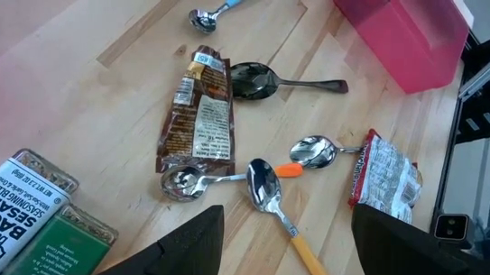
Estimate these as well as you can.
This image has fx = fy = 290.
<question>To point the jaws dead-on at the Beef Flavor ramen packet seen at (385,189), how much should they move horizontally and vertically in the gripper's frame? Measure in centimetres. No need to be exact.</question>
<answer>right by 15 centimetres and down by 11 centimetres</answer>
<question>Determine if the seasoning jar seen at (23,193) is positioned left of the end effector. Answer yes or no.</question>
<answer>yes</answer>
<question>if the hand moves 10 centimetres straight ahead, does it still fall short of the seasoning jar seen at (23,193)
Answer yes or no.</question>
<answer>no</answer>
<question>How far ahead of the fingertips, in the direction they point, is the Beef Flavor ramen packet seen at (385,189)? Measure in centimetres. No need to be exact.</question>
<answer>about 25 centimetres</answer>
